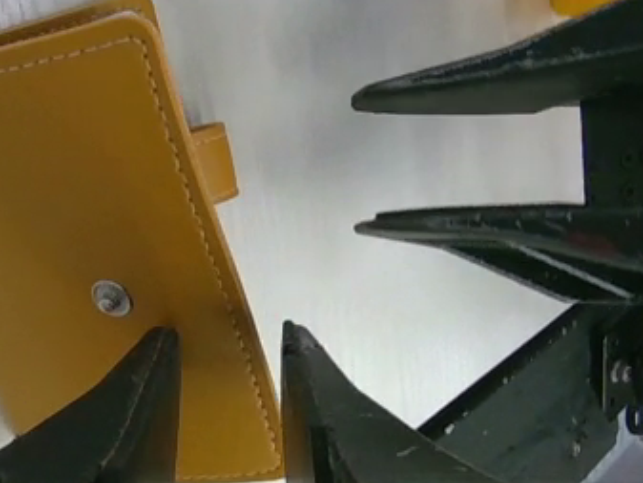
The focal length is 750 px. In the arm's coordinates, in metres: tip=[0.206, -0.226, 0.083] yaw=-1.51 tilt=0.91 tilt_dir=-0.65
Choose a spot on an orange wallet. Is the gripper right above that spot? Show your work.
Orange wallet: pixel (58, 189)
Going straight down, the gripper lands at: (228, 345)
Offset right in the picture ≈ -0.024 m
Offset up in the picture ≈ 0.032 m
Picture right, in the arm's axes = (cos(yaw), sin(yaw)) = (cos(-1.51), sin(-1.51)) = (0.061, -0.998)
Picture up, in the arm's axes = (-sin(yaw), cos(yaw)) = (0.998, 0.061)
Move = offset right × picture right + offset up × picture up = -0.024 × (0.061, -0.998) + 0.032 × (0.998, 0.061) = (0.030, 0.026) m
New position = tip + move = (0.206, -0.226) + (0.030, 0.026) = (0.236, -0.200) m
Distance to move = √(0.030² + 0.026²) = 0.040 m
Lined up (within 0.02 m)? 0.040 ≥ 0.02, so no
